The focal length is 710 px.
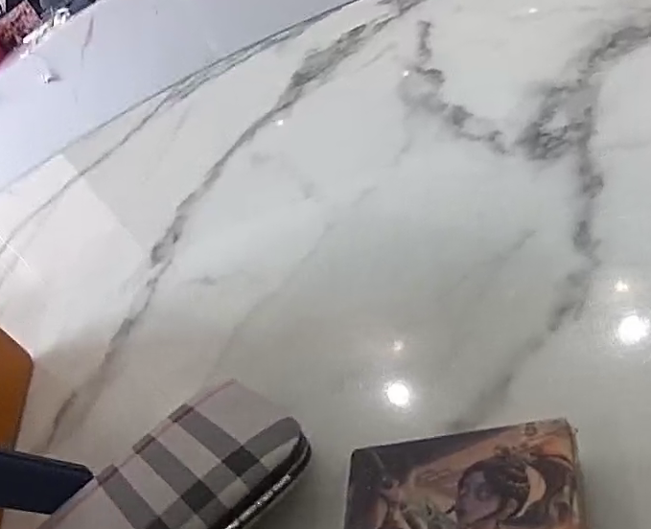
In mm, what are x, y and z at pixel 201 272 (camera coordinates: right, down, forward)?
(-56, 2, 324)

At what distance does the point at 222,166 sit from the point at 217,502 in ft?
0.750

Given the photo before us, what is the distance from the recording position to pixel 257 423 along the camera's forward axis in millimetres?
210

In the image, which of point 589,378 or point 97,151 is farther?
point 97,151

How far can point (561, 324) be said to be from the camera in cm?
20.7

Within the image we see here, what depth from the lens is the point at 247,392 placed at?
0.730 ft

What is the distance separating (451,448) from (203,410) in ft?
0.315

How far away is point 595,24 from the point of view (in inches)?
12.58

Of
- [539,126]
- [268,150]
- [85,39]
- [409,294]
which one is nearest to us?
[409,294]

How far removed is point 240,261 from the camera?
315mm

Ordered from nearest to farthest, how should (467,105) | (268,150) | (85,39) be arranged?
(467,105) → (268,150) → (85,39)

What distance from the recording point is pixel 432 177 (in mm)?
287

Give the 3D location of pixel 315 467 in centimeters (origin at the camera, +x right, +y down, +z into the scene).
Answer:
(-0.4, 6.2, 21.5)

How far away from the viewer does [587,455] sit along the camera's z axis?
0.173 meters

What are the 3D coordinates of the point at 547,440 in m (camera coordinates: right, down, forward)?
(0.046, 0.037, 0.143)

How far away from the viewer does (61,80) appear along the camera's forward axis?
180.1 cm

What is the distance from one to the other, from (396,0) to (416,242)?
244 mm

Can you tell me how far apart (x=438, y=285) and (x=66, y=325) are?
0.696 ft

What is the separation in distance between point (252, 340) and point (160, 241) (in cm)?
11.8

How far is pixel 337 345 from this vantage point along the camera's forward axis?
24.7cm

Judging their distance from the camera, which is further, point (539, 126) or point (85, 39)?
point (85, 39)

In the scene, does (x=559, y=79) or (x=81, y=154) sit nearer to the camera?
(x=559, y=79)

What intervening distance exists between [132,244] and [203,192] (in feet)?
0.154
